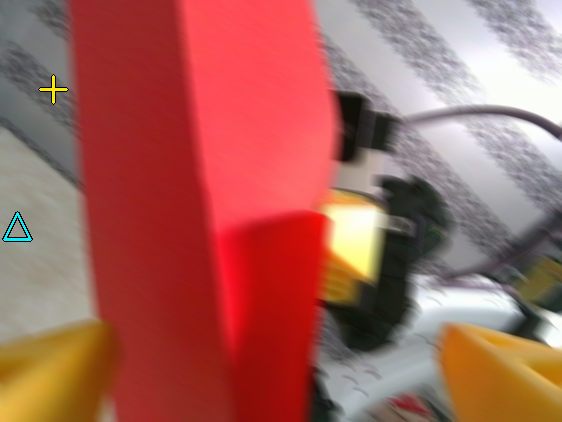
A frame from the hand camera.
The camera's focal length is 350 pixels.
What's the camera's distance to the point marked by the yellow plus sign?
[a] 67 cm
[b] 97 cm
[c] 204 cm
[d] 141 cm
a
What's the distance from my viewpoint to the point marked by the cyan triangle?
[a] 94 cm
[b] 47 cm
b
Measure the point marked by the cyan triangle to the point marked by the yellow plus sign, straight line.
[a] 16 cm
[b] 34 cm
b
